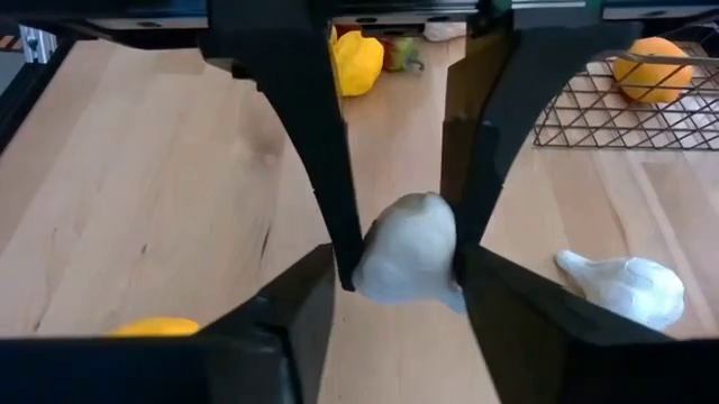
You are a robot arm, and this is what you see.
distance camera to the point at (342, 356) = 24 cm.
camera depth of the point at (317, 77) = 8 cm.
the point at (56, 157) z-depth = 30 cm.
shallower of the point at (322, 194) and the point at (342, 332) = The point at (322, 194).
measured distance the point at (392, 216) to the point at (322, 194) = 2 cm.
